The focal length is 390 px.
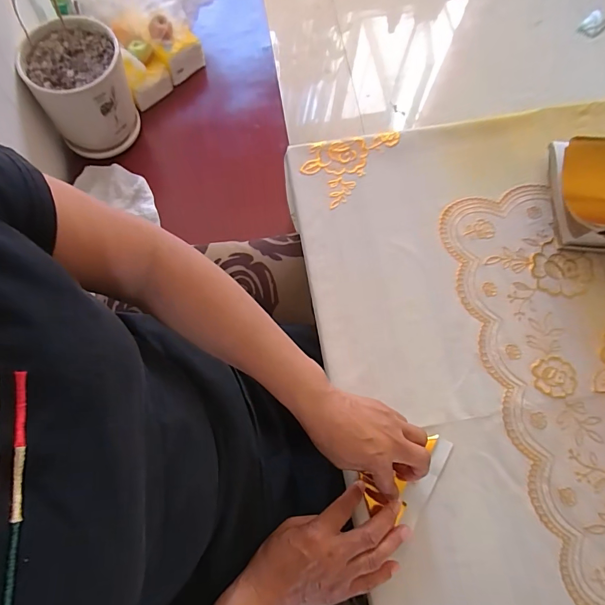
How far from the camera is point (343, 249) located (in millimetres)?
501

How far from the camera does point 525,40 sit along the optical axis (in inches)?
56.47

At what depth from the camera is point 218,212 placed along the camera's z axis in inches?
31.85

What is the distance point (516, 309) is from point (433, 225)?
0.139 m

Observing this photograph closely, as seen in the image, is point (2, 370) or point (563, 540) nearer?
point (2, 370)

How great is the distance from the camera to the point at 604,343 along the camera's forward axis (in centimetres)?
46.9

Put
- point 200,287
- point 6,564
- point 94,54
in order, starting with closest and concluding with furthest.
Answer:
point 6,564
point 200,287
point 94,54

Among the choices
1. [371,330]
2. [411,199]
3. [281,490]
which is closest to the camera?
[281,490]

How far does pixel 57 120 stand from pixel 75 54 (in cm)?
11.5

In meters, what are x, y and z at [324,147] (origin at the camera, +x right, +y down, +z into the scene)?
(0.025, -0.198, 0.551)

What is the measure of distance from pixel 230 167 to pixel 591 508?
78.7 centimetres

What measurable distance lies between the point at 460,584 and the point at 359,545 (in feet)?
0.413

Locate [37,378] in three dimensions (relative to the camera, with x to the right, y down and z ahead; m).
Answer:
(-0.128, 0.037, 0.172)

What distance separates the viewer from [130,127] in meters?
0.782

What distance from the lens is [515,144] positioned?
0.557 meters

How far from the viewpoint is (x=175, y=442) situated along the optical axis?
272mm

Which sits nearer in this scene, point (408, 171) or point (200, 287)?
point (200, 287)

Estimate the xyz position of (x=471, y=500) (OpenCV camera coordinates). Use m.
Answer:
(0.173, 0.206, 0.395)

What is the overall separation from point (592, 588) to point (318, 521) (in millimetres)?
275

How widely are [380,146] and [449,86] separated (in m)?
1.234

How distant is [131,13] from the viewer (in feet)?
2.769

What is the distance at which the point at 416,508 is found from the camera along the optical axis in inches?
15.28

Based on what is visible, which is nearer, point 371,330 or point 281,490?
point 281,490
